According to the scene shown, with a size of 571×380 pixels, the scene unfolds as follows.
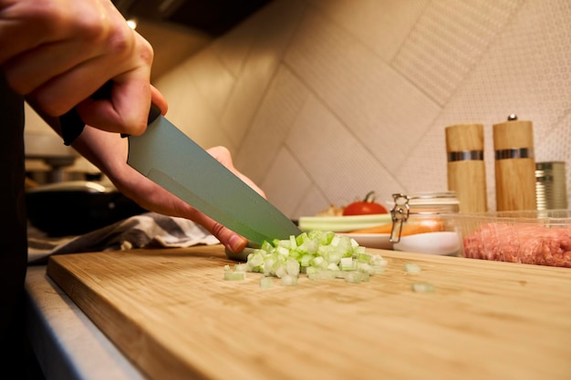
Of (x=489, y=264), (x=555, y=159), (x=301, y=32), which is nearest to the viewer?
(x=489, y=264)

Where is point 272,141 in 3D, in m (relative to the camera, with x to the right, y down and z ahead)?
(-0.06, -0.22, 1.95)

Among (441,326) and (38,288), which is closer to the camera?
(441,326)

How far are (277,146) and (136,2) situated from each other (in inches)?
31.1

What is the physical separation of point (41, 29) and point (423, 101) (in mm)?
1102

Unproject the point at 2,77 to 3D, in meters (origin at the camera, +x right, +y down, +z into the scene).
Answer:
(-0.42, -0.17, 0.63)

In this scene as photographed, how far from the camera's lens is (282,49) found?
1.89 meters

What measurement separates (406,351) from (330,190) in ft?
4.38

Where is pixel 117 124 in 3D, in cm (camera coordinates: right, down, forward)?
(-20, -8, 51)

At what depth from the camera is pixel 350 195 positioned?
5.01 ft

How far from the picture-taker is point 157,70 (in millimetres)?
2834

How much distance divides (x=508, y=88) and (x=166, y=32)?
150 cm

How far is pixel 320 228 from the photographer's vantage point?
1035 mm

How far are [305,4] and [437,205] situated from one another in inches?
46.3

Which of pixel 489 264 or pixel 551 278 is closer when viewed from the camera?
pixel 551 278

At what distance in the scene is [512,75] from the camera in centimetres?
107

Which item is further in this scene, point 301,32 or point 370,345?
point 301,32

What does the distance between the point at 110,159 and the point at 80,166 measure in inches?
97.5

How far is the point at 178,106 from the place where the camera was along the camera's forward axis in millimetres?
2848

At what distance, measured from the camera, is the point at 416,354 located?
29 centimetres

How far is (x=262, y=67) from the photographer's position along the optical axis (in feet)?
6.61

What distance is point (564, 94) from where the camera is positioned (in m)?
0.98

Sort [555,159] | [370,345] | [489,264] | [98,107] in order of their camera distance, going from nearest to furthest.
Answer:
[370,345] → [98,107] → [489,264] → [555,159]
